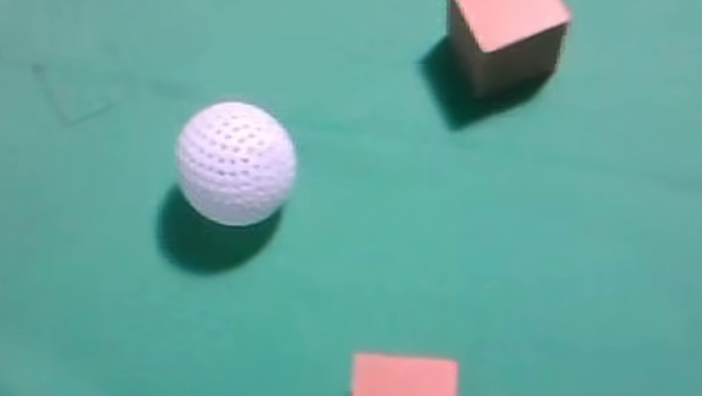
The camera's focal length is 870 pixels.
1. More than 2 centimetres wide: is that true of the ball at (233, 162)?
Yes.
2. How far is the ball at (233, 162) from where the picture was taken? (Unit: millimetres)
282
